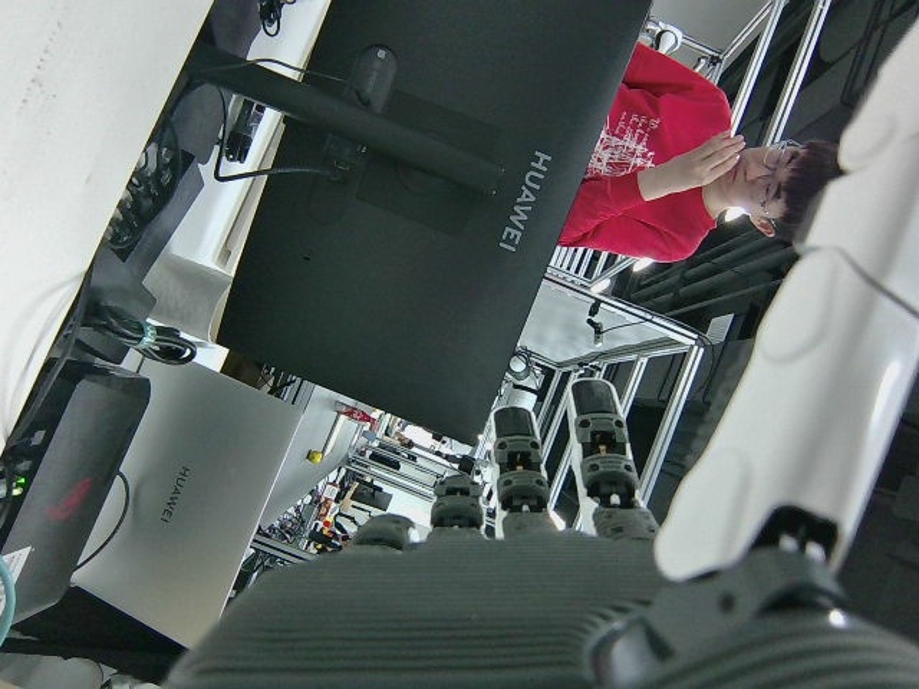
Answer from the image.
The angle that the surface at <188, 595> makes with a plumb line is 19 degrees.
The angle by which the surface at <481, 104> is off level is 82 degrees.
